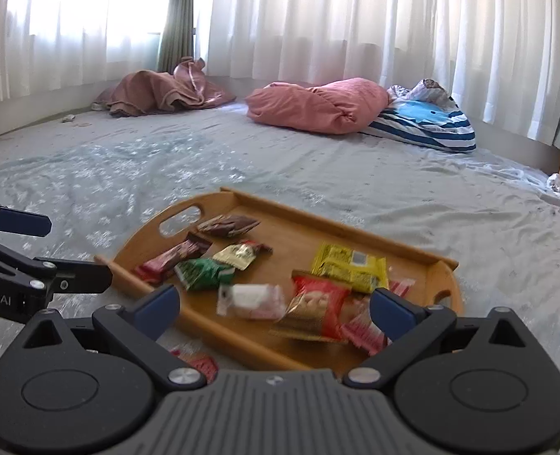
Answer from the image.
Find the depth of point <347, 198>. roughly 0.562 m
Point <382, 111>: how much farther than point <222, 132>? roughly 0.246 m
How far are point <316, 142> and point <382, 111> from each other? roughly 0.450 m
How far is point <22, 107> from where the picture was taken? roughly 0.884 m
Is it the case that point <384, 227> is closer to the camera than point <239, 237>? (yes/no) no
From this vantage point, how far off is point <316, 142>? roughly 0.935 m
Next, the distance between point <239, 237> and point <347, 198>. roughly 0.252 m
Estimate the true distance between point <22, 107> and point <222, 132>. roughly 0.928 m
